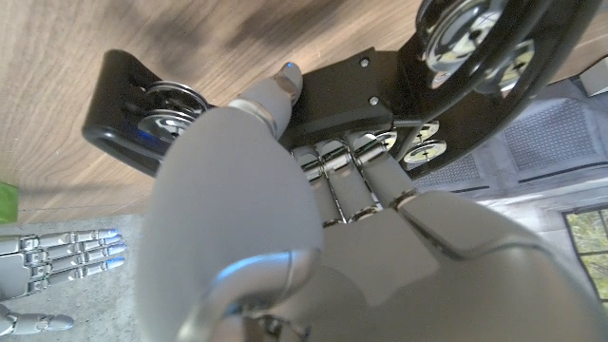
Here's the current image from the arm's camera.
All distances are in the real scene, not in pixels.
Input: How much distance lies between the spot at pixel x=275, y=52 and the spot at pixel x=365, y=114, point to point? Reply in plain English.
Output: The vector from the spot at pixel x=275, y=52 to the spot at pixel x=365, y=114 has a length of 12.5 centimetres.
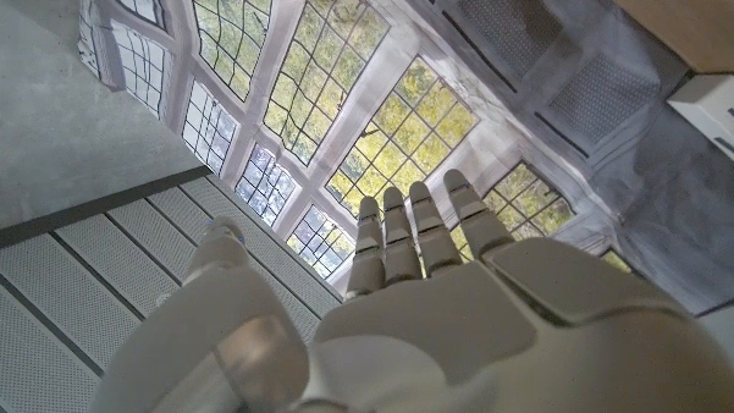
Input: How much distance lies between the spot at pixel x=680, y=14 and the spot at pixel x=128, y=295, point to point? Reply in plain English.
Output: The vector from the spot at pixel x=680, y=14 to the spot at pixel x=128, y=295 has a length of 174.6 centimetres.
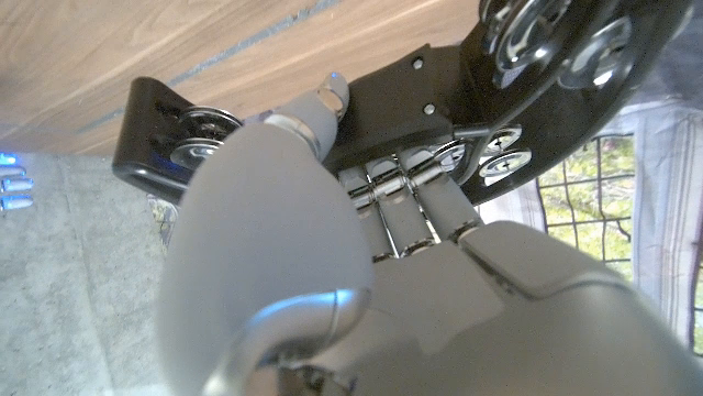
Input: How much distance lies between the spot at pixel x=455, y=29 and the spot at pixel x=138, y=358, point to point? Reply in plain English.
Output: The vector from the spot at pixel x=455, y=29 to the spot at pixel x=138, y=358 has a length of 129.5 centimetres.
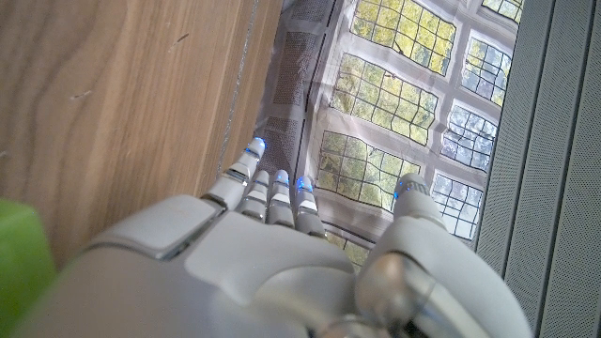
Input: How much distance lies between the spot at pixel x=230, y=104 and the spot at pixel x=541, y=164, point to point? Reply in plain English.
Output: The vector from the spot at pixel x=230, y=104 to the spot at pixel x=541, y=164 has a length of 172.5 centimetres.
